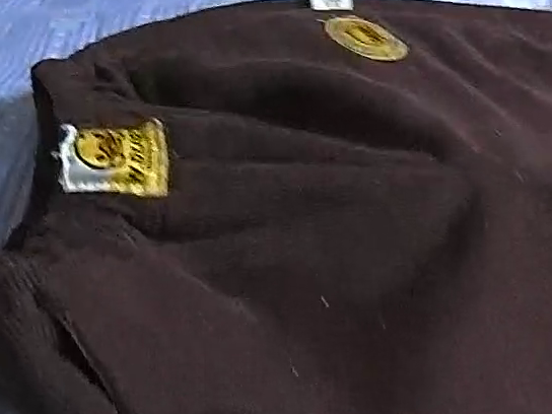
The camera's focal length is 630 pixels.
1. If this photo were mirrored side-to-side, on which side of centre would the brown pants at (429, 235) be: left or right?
Left
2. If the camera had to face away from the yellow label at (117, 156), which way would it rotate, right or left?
Right
